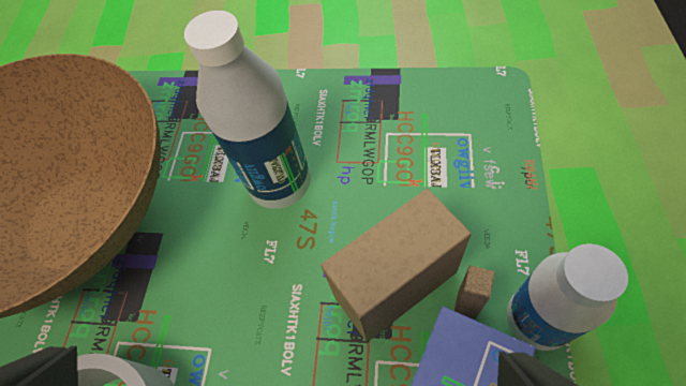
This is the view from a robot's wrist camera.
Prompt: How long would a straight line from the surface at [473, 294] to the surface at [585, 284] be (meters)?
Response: 0.07

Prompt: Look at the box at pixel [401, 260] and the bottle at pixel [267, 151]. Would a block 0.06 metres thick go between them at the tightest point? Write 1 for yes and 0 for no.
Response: 1

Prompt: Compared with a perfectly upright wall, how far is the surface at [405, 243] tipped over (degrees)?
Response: 90

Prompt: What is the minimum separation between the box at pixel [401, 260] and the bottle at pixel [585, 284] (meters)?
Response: 0.04

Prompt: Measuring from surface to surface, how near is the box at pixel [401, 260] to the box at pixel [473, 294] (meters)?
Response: 0.01

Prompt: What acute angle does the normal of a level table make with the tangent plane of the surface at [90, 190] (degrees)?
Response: 90

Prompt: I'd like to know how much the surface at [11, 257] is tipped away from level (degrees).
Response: 41

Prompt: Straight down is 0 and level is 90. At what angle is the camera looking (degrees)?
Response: 29

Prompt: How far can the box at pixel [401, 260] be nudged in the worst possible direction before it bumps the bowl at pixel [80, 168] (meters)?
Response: 0.13

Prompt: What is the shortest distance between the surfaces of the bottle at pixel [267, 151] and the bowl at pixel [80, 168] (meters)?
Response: 0.04

